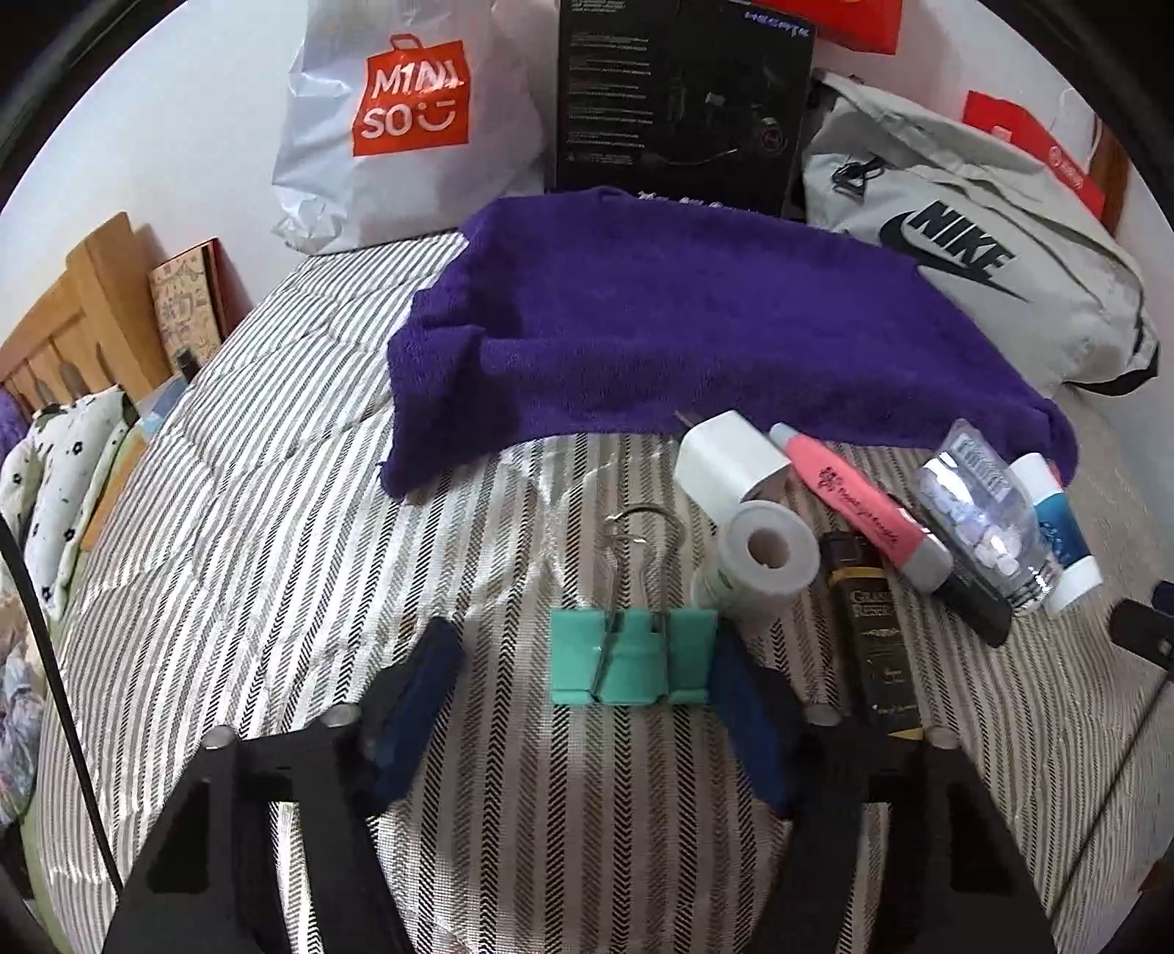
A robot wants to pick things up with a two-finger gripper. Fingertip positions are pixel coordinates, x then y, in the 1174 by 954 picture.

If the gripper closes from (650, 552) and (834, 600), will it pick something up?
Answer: Yes

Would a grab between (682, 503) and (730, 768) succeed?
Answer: No

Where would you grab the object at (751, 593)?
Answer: [[628, 519], [792, 757]]

